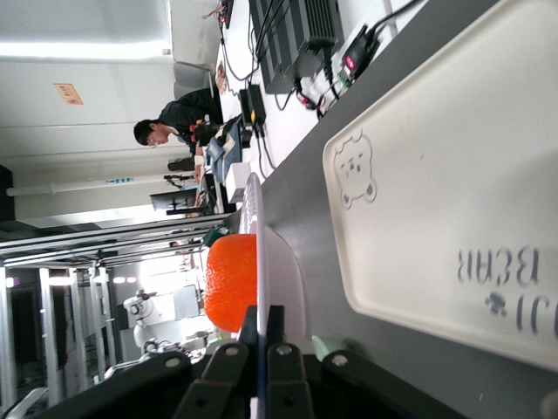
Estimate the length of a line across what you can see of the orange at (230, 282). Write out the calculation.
True size ≈ 5.8 cm
Opposite edges: (230, 235), (230, 331)
Size in the image = 331 − 235 = 96 px
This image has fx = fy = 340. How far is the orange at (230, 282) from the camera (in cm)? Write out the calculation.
Depth = focal length × true size / size in the image = 340 × 5.8 / 96 = 20.5 cm
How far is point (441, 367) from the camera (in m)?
0.36
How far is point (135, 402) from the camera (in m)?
0.10
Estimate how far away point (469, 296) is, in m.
0.31
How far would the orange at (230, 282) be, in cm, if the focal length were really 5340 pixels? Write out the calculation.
Depth = focal length × true size / size in the image = 5340 × 5.8 / 96 = 322.6 cm
